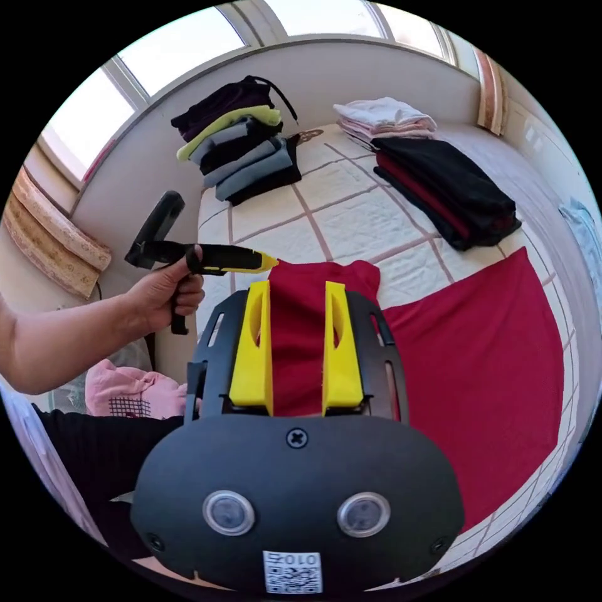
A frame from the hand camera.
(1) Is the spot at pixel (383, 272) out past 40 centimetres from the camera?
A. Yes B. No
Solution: B
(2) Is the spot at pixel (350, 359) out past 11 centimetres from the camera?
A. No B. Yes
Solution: A
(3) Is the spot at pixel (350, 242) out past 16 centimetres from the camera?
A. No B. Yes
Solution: B
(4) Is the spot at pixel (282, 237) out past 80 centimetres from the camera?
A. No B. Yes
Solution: A
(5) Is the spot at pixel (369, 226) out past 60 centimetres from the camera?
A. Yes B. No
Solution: B
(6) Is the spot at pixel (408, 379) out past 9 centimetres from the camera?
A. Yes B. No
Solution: A
